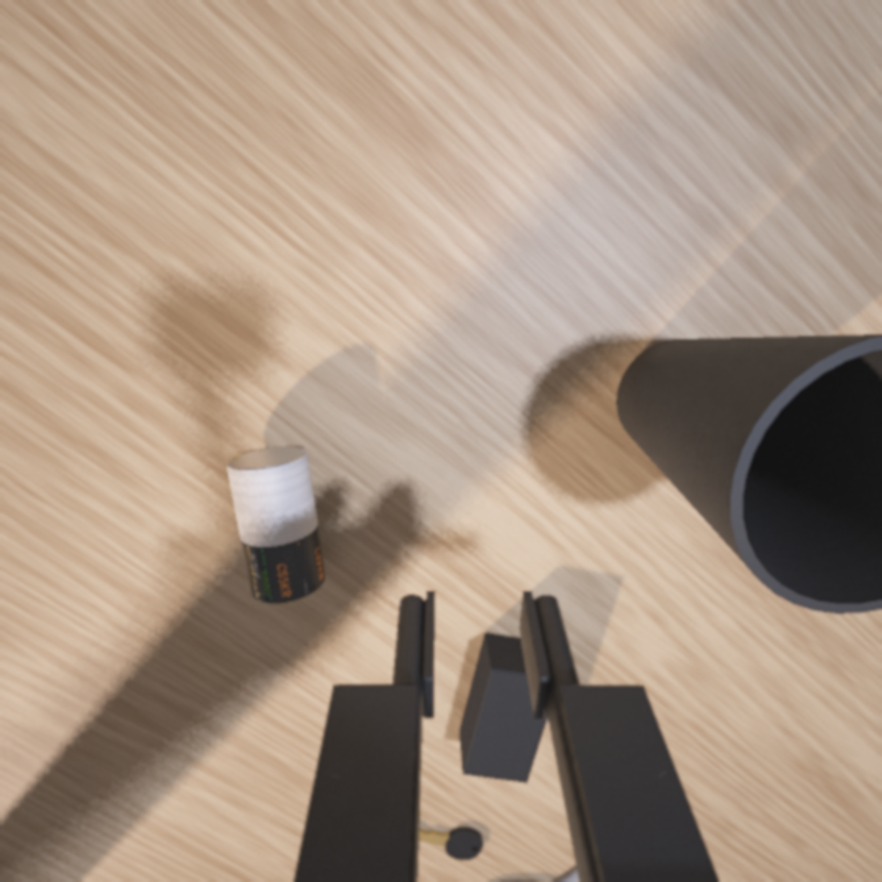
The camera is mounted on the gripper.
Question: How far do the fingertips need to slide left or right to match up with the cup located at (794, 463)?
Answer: Roughly 0.122 meters right.

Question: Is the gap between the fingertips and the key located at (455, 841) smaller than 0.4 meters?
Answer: Yes

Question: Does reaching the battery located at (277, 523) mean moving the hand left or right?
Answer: From what I can see, left.

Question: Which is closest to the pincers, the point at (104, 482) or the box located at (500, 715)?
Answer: It's the box located at (500, 715).

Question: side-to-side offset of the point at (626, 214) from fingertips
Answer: Looks like 0.068 meters right.

